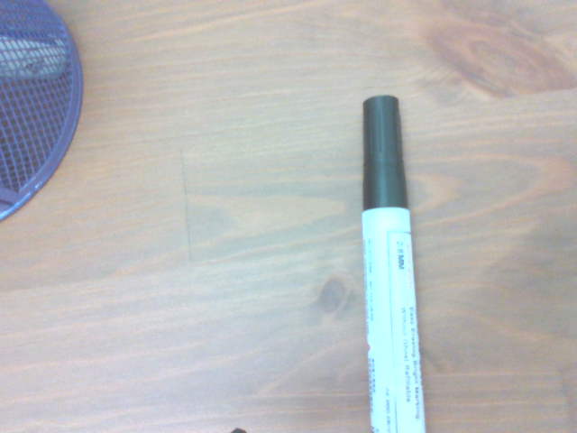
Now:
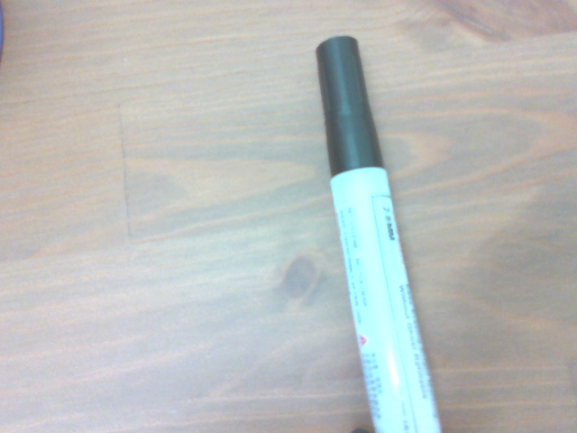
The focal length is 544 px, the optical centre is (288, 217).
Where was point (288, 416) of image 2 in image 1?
[324, 412]
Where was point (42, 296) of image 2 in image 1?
[119, 309]
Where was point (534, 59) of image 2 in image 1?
[532, 113]
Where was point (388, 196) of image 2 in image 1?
[403, 231]
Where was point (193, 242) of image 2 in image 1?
[243, 265]
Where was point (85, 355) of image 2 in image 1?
[154, 359]
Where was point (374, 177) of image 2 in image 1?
[396, 215]
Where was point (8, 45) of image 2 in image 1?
[87, 98]
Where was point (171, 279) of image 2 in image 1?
[225, 296]
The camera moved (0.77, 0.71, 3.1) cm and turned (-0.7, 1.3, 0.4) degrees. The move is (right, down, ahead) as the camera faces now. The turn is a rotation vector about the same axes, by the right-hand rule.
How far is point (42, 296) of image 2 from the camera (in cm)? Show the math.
Same point in image 1: (119, 309)
Lens distortion: small
Without the rotation = (119, 309) rotated by (0.7, -1.3, -0.4) degrees = (106, 304)
Shift in x = 106 − 42 = 64 px
Pixels from centre = 106 − 288 = -182 px
Depth = (focal length × move right − pixels from centre × move ahead) ÷ shift = (544 × 0.77 − (-182) × 3.1) ÷ 64 = (418.88 − (-564.2)) ÷ 64 = 983.08 ÷ 64 = 15.4 cm
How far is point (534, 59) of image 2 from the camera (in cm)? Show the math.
Same point in image 1: (532, 113)
Lens distortion: small
Without the rotation = (532, 113) rotated by (0.7, -1.3, -0.4) degrees = (517, 106)
Shift in y = 106 − 59 = 47 px
Pixels from centre = 106 − 217 = -111 px
Depth = (focal length × move down − pixels from centre × move ahead) ÷ shift = (544 × 0.71 − (-111) × 3.1) ÷ 47 = (386.24 − (-344.1)) ÷ 47 = 730.34 ÷ 47 = 15.5 cm
